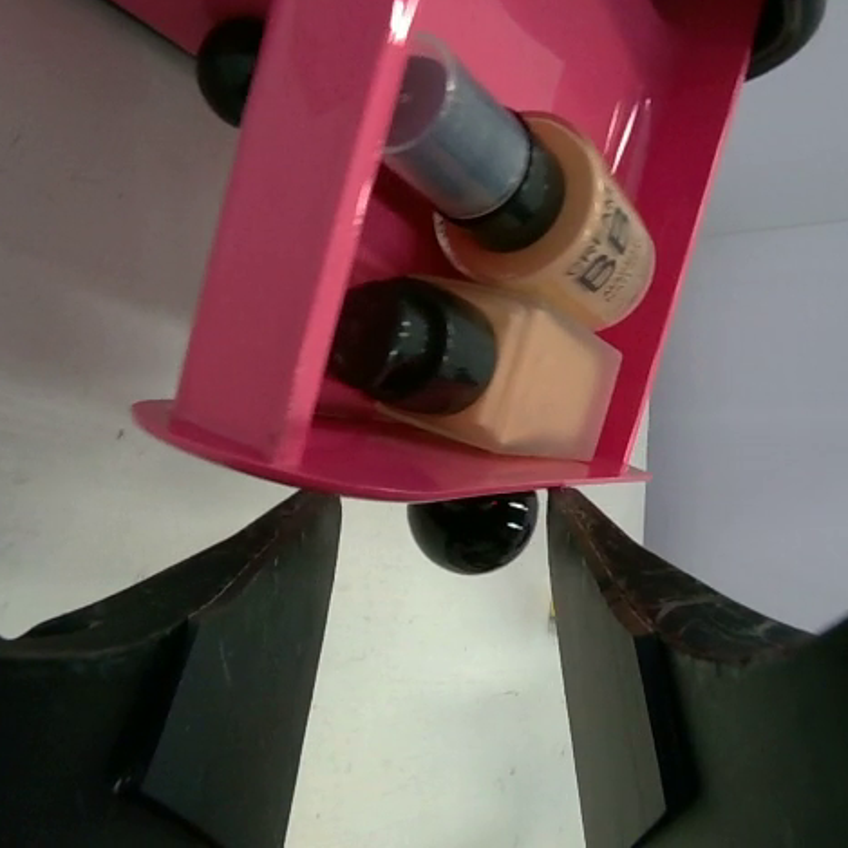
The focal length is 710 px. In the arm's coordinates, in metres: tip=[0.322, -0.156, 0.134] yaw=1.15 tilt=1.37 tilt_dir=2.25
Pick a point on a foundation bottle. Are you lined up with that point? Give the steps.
Foundation bottle: at (465, 360)
Spot straight below the gripper: (72, 508)
Gap right in the image ≈ -0.011 m, after correcting for the viewing angle (in raw pixels, the point is right of the landing spot)
Gap up in the image ≈ 0.027 m
Image right, in the arm's axes = (cos(yaw), sin(yaw)) = (cos(1.15), sin(1.15)) = (0.408, 0.913)
Image up, in the arm's axes = (-sin(yaw), cos(yaw)) = (-0.913, 0.408)
Move = gap right * image right + gap up * image up = -0.011 * (0.408, 0.913) + 0.027 * (-0.913, 0.408) = (-0.029, 0.001) m
Target = tip + move = (0.322, -0.156) + (-0.029, 0.001) = (0.293, -0.155) m
Distance to move = sqrt((-0.029)^2 + 0.001^2) = 0.029 m
Lined up (within 0.02 m)? 0.029 >= 0.02, so no
